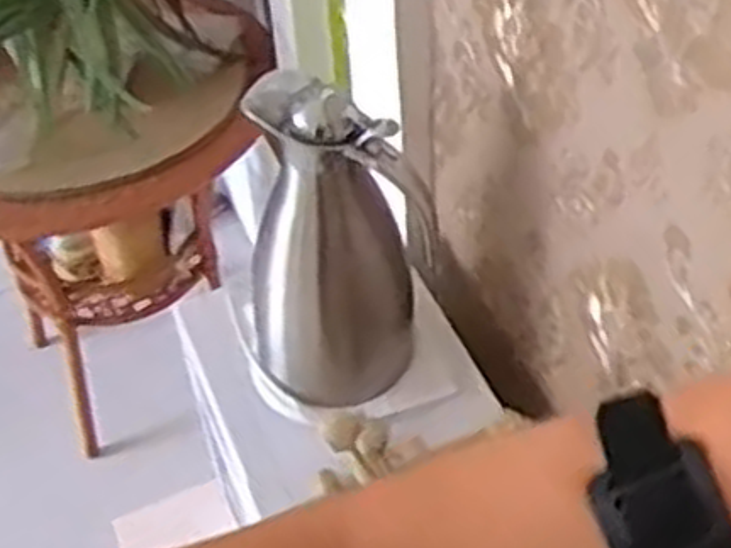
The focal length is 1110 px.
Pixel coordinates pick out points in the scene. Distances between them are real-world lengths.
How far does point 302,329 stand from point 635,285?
1.057 feet

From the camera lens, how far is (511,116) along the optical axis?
2.934 ft

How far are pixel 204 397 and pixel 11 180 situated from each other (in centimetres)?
41.1

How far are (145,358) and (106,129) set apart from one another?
637mm

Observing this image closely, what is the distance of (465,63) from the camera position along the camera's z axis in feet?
3.160

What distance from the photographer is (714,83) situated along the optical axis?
604 millimetres

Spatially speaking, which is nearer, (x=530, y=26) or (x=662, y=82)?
(x=662, y=82)

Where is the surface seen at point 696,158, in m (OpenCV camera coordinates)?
(0.198, -0.069, 0.645)

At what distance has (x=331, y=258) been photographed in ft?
3.091

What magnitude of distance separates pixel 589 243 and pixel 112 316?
937 mm

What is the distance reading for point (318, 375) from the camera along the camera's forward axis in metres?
1.027

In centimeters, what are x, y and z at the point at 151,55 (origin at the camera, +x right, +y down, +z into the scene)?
(-26.1, -27.2, 141.1)

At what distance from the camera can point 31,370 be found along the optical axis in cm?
190.1

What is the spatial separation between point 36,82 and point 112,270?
0.326 m

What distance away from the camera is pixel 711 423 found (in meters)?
0.318

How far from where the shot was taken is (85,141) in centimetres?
136.7

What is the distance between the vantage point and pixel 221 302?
1.110 meters

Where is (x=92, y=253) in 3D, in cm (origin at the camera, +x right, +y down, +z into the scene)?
(-37.1, -3.0, 159.8)

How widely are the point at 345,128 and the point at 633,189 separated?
0.222 metres
